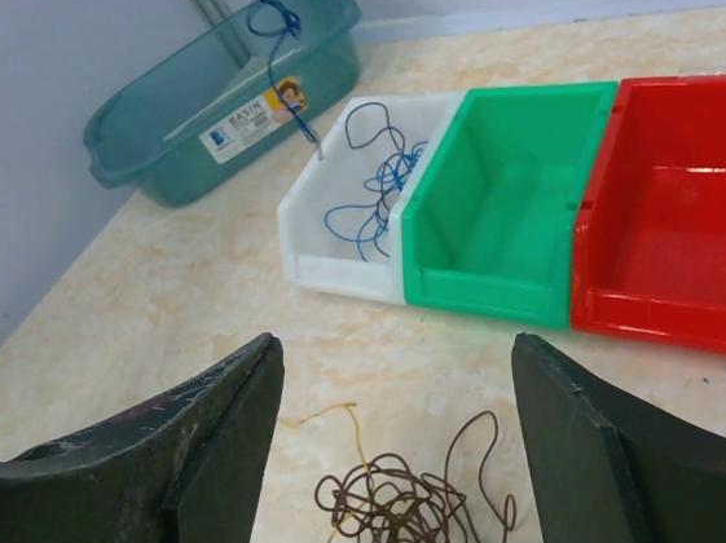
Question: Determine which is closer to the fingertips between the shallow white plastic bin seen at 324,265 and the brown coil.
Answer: Closer one's the brown coil.

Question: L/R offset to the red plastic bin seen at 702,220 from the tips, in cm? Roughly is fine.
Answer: Approximately 21 centimetres to the right.

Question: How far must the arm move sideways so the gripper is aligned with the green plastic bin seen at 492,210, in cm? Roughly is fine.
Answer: Should be 7 centimetres to the right.

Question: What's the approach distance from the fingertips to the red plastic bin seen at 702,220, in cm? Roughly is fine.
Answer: 20 centimetres from the fingertips.

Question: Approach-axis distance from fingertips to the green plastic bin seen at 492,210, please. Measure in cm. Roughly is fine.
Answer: I'd say 26 centimetres.

